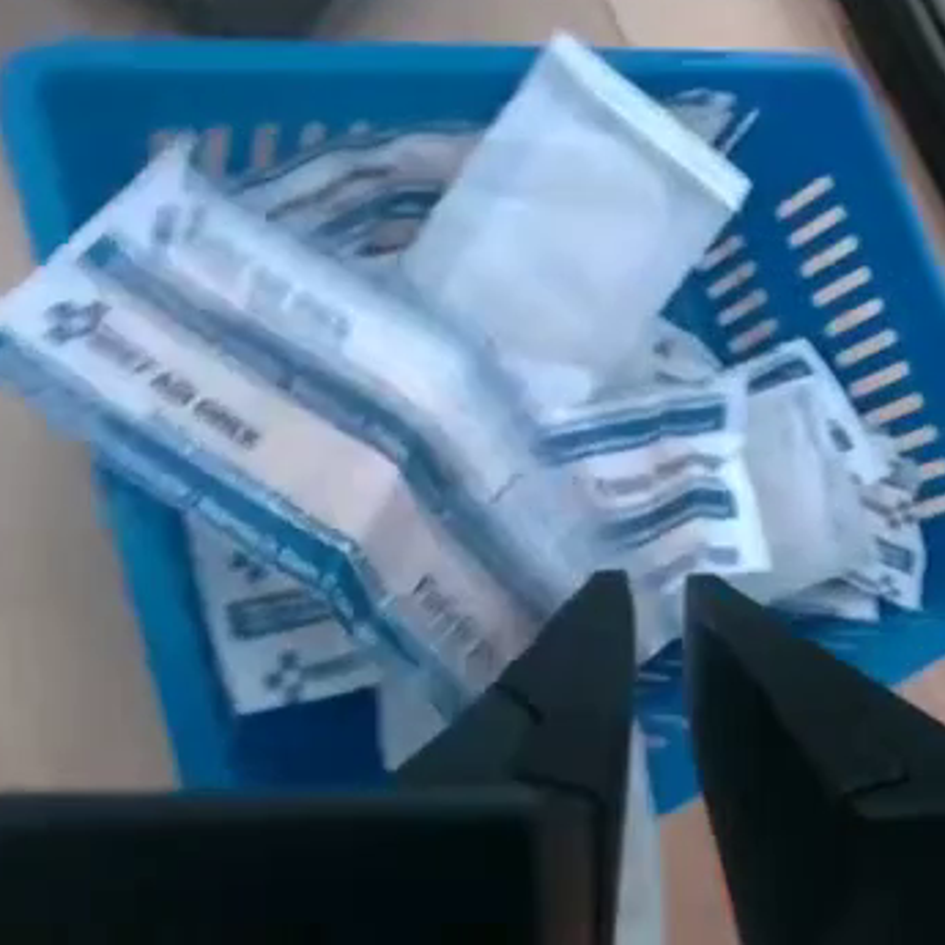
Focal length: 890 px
Input: If a tool must reach the blue-striped packet seen at (253, 382) from the side not facing the small white packet seen at (587, 206), is that left or right, from the camera's view?
(1) left
(2) right
Output: (1)
Input: If an object sitting exactly at the photo's centre swapped places with the blue-striped packet seen at (253, 382), which way would the blue-striped packet seen at (253, 382) move, right or left?
(1) left
(2) right
Output: (2)
